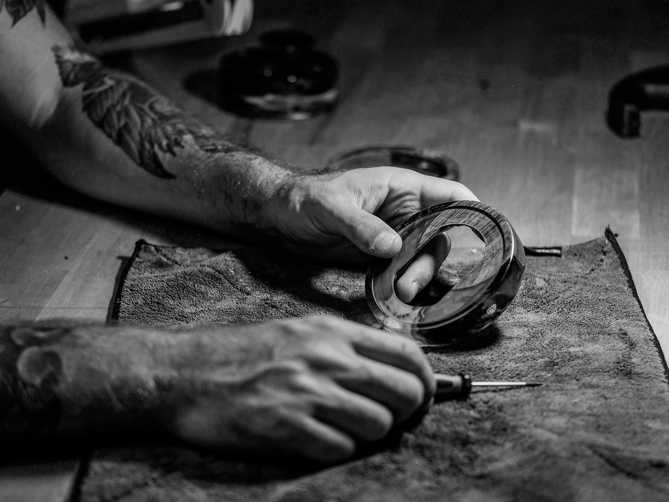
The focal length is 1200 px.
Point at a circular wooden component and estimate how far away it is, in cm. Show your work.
Position in the image: (464, 293)
Opposite edges: (382, 323), (514, 232)
Apparent size = sqrt((514 - 382)**2 + (323 - 232)**2) = 160 px
Physical size ~ 9.1 cm
Depth = focal length * physical size / apparent size = 1200 * 9.1 / 160 = 68.2 cm
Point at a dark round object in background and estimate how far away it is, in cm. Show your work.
Position in the image: (279, 78)
Opposite edges: (219, 81), (337, 76)
Apparent size = sqrt((337 - 219)**2 + (81 - 76)**2) = 118 px
Physical size ~ 10.4 cm
Depth = focal length * physical size / apparent size = 1200 * 10.4 / 118 = 105.8 cm
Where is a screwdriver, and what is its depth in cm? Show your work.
Position in the image: (466, 385)
Opposite edges: (437, 387), (541, 383)
Apparent size = sqrt((541 - 437)**2 + (387 - 383)**2) = 104 px
Physical size ~ 5.5 cm
Depth = focal length * physical size / apparent size = 1200 * 5.5 / 104 = 63.5 cm
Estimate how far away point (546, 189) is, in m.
0.906
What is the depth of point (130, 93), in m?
0.900
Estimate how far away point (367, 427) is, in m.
0.603
